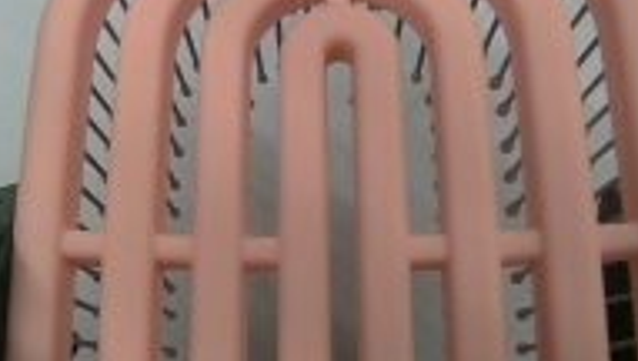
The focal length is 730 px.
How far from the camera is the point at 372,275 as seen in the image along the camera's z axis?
0.07 m

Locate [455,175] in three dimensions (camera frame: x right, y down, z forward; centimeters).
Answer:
(1.3, 0.0, 7.3)

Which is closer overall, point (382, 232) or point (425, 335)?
point (382, 232)

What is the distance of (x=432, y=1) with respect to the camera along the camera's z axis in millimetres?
80

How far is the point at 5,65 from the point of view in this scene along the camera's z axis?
0.515 feet

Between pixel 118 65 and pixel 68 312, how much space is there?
0.085ft

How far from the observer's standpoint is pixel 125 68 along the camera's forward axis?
0.246ft

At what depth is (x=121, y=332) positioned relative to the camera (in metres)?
0.07

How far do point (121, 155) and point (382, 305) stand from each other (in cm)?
2.9

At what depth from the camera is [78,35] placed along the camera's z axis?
0.08 meters

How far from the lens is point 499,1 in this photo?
0.263 ft

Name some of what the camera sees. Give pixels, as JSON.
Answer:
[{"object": "pink hairbrush", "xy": [345, 259]}]

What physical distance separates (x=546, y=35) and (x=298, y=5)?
0.03 metres

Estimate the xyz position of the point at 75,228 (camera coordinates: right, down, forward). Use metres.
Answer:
(-0.024, 0.005, 0.071)

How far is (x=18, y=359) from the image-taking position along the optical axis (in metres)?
0.07

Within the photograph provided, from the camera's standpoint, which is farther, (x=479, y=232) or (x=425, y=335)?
(x=425, y=335)

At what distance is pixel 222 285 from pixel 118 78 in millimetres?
25
